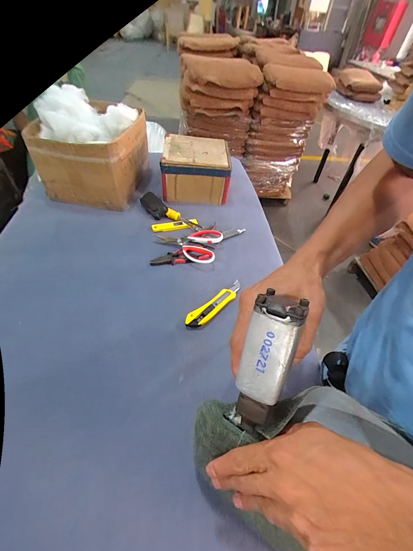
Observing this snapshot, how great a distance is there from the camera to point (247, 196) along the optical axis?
92.1 centimetres

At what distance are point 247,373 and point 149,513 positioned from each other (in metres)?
0.301

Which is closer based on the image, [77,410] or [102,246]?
[77,410]

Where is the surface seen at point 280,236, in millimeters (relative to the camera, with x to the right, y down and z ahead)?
(550, -295, 1920)

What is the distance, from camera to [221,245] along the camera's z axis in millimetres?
716

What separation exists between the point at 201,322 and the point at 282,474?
1.115ft

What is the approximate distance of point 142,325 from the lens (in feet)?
1.797

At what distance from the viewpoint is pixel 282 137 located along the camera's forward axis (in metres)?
1.745

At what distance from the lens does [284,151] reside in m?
1.840

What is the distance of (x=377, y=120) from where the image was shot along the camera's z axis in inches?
59.70

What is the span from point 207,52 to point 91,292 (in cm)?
174.4

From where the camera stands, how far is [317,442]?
218 millimetres

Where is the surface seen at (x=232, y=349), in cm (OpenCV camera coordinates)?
(2.6, 7.5, 26.0)

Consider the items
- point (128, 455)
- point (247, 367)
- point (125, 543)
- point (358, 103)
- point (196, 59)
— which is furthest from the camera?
point (358, 103)

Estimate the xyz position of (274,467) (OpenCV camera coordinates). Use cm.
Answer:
(5.7, 16.3, 21.8)

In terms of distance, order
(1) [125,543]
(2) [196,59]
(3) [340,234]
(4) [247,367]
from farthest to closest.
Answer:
1. (2) [196,59]
2. (1) [125,543]
3. (3) [340,234]
4. (4) [247,367]

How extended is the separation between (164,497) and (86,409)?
17.5cm

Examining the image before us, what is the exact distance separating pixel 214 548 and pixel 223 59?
2025 millimetres

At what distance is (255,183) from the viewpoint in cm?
199.0

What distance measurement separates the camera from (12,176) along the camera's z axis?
1941 millimetres

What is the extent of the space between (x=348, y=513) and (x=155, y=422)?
31.6cm

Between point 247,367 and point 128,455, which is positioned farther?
point 128,455

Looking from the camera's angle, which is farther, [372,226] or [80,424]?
[80,424]
